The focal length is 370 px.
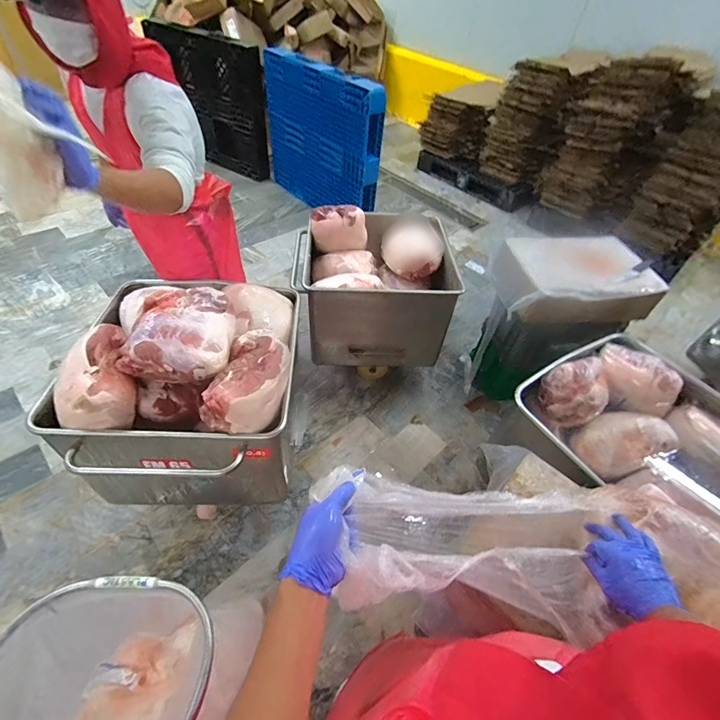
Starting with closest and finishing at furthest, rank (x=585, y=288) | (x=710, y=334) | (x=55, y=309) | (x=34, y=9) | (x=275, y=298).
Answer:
(x=34, y=9), (x=275, y=298), (x=585, y=288), (x=710, y=334), (x=55, y=309)

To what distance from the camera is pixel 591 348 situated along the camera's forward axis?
1386 mm

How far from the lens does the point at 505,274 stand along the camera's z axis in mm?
1717

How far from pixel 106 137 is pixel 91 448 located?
0.887 meters

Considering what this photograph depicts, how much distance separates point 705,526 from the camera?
671 mm

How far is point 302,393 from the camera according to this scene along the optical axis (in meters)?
1.588

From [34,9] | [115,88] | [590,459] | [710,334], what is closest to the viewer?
[34,9]

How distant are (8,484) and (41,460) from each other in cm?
13.6

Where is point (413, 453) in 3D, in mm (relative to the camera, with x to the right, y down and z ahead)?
(259, 452, 1792)

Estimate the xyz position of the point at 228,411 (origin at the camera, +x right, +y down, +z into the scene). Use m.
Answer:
(-0.334, 0.131, 0.939)

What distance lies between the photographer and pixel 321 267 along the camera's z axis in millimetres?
1849

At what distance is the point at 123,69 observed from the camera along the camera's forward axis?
0.899 metres

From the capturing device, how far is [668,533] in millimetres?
660

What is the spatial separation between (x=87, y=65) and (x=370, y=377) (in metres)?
1.570

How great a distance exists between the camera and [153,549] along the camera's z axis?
1.436 m

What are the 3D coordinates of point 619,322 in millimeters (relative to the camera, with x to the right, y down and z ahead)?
(1132, -164, 1611)

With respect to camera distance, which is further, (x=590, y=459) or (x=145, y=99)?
(x=590, y=459)

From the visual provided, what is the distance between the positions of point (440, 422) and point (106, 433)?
143.5cm

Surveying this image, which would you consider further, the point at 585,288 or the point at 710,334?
the point at 710,334

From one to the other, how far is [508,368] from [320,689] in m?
1.561

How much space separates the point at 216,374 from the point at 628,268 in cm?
164.7

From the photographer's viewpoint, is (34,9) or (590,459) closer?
(34,9)

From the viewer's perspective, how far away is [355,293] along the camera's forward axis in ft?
5.142
